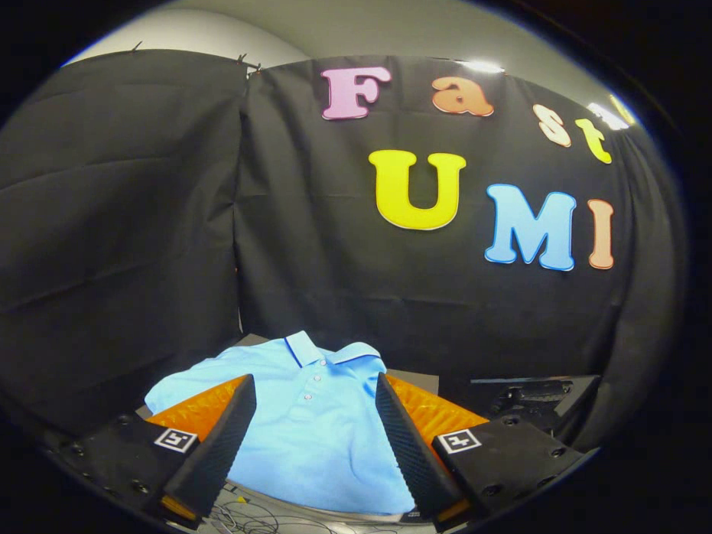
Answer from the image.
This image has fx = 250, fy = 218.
[request] Which lies at the greater depth: the light blue short-sleeved polo shirt @ (316, 430) or the spot at (365, 225)?
[reply] the spot at (365, 225)
[request] i need the depth for the black cloth booth wall @ (133, 224)
No need to be exact.
[reply] 47 cm
[request] Which has more distance from the camera: the spot at (471, 154) or the spot at (347, 333)?
[reply] the spot at (347, 333)
[request] Looking at this photo, is the spot at (193, 205) or the spot at (146, 138) farther from where the picture was taken?
[reply] the spot at (193, 205)
